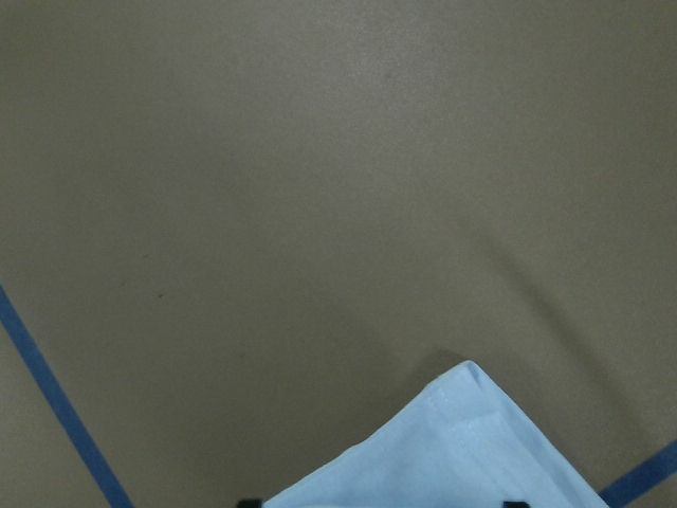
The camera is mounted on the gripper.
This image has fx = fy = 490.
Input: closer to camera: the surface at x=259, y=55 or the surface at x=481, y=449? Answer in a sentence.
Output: The surface at x=481, y=449 is closer.
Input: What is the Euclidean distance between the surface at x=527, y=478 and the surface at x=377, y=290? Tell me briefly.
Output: Around 97 millimetres, point to point.
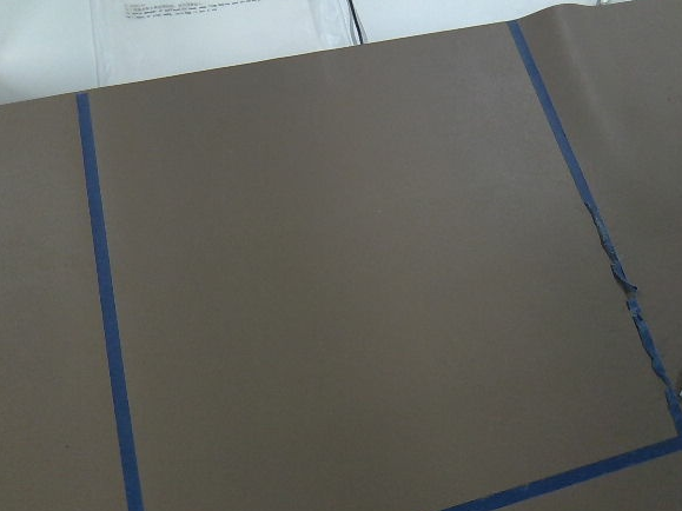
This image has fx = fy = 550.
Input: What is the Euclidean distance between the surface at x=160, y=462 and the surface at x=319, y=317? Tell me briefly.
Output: Around 151 millimetres, point to point.
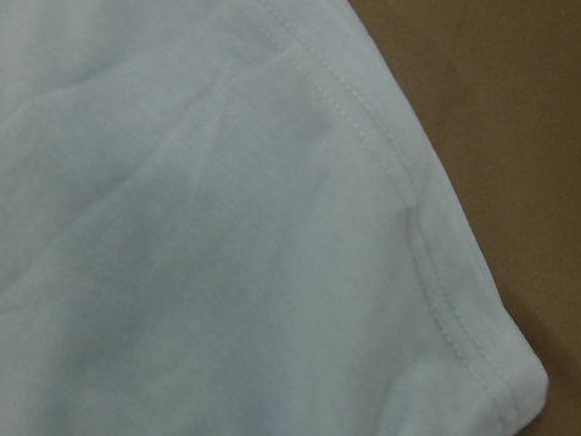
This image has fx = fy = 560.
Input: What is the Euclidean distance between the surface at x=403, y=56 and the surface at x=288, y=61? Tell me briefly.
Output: Around 36 millimetres, point to point.
